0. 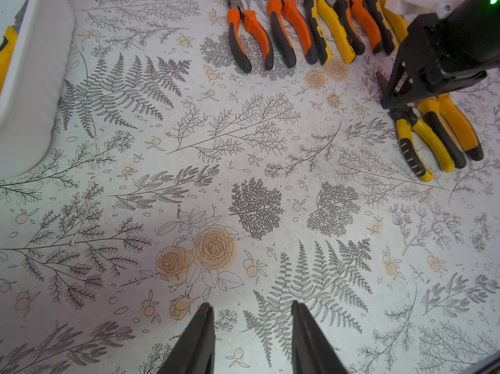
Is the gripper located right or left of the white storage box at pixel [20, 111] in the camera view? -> right
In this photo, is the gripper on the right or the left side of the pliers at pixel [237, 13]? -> right
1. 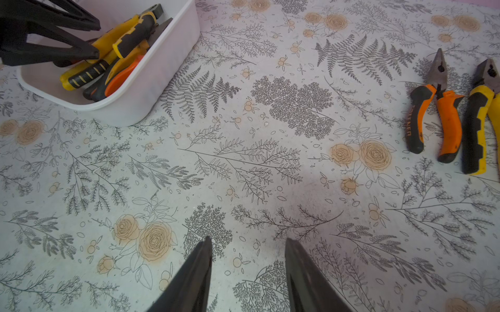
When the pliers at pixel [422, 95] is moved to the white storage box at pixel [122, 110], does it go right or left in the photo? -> left
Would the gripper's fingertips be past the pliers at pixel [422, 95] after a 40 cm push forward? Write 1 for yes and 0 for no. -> 1
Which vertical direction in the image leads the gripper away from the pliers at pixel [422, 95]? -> down
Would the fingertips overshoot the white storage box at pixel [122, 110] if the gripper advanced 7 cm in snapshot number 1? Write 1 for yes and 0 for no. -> 0
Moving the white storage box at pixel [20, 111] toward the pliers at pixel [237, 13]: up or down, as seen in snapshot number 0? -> up
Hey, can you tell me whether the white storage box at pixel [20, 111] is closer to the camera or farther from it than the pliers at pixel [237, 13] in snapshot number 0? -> closer
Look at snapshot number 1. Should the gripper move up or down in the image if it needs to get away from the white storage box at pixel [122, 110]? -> down
